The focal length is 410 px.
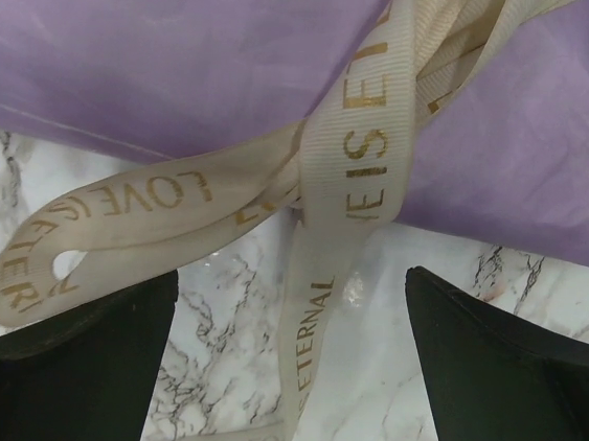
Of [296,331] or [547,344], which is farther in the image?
[296,331]

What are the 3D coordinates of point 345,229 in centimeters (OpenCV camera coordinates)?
(1.3, 0.2, 10.7)

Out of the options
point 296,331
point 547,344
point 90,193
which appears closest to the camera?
point 547,344

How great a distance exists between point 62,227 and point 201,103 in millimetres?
55

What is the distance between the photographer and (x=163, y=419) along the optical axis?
20.9 centimetres

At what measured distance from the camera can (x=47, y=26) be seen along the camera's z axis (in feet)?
0.27

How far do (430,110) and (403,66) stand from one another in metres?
0.02

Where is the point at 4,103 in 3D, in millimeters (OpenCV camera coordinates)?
(-65, -26, 93)

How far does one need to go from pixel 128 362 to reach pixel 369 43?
9.9 cm

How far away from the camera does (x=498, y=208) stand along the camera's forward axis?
110 mm

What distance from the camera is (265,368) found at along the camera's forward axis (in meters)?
0.20

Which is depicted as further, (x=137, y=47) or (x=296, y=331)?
(x=296, y=331)

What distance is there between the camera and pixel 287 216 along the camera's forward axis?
16.6 cm

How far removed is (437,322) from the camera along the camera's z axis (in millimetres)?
114

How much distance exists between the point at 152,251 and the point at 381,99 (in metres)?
0.07

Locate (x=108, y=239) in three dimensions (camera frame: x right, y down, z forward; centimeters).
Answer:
(-5.0, 0.5, 11.0)

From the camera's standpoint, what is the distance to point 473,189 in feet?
0.35

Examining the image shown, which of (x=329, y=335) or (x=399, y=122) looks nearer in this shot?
(x=399, y=122)

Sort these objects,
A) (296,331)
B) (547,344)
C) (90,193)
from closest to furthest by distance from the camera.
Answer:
1. (547,344)
2. (90,193)
3. (296,331)

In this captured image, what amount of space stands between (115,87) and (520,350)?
9.7 centimetres

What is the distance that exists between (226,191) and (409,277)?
7.9cm

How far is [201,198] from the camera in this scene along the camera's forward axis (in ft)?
0.34

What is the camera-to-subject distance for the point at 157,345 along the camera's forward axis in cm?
13.2
